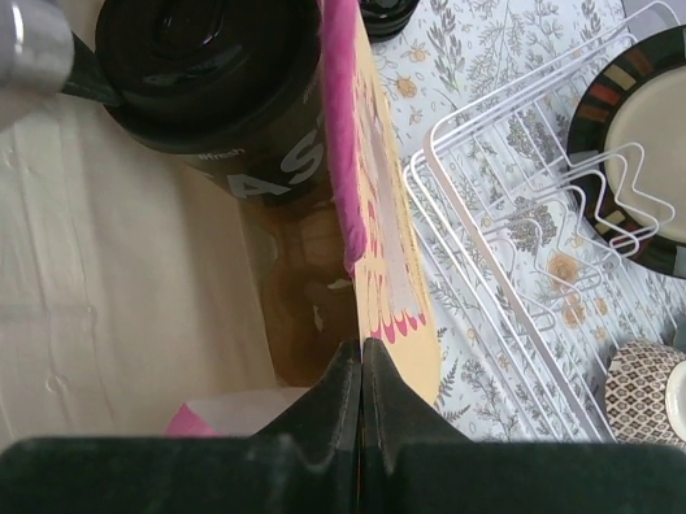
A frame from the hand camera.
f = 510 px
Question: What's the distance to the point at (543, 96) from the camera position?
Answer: I'd say 53 cm.

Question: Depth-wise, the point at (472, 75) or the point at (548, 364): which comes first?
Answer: The point at (548, 364).

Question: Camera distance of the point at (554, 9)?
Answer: About 56 cm.

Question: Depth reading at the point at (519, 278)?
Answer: 48 cm from the camera.

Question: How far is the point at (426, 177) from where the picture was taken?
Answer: Roughly 47 cm.

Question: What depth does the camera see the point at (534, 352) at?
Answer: Its depth is about 47 cm.

